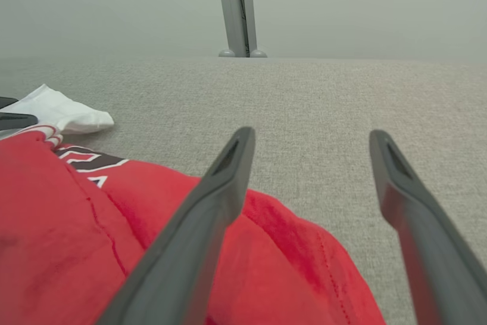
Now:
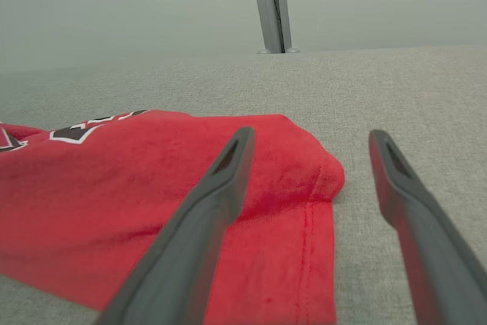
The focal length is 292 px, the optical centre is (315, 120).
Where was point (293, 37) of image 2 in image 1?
[258, 38]
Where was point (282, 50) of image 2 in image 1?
[247, 51]
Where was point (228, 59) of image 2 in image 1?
[179, 62]
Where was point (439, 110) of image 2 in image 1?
[394, 131]
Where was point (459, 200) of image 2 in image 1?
hidden
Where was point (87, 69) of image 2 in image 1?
[19, 64]
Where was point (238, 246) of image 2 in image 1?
hidden
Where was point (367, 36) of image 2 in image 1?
[334, 43]
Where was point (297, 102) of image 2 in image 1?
[246, 115]
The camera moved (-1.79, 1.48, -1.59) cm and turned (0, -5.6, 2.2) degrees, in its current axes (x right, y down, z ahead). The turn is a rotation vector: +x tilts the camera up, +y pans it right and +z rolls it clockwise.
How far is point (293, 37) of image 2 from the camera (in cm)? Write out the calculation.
Same point in image 1: (258, 38)
Lens distortion: small
Corrected for the turn = (258, 38) rotated by (0, 5.6, -2.2) degrees = (284, 41)
Disparity in x = 284 − 293 = -9 px, too small to triangulate
Depth by eye ≈ 65.8 cm
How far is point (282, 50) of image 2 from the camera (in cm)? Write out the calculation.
Same point in image 1: (247, 51)
Lens distortion: small
Corrected for the turn = (247, 51) rotated by (0, 5.6, -2.2) degrees = (274, 54)
Disparity in x = 274 − 282 = -8 px, too small to triangulate
Depth by eye ≈ 70.1 cm
